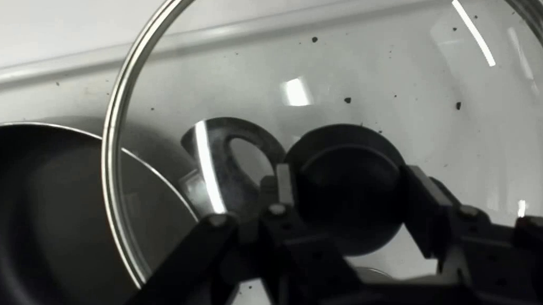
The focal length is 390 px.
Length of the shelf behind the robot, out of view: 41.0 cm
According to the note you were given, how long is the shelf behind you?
41.0 cm
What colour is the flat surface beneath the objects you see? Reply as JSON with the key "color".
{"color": "white"}
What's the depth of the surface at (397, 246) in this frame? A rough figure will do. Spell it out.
fifteen inches
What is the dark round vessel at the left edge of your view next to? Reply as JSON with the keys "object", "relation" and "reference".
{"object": "dark round vessel", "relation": "next to", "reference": "clear lid with a metal rim"}
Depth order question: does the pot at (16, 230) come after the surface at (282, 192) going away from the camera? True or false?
true
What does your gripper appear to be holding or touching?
the lid's round knob
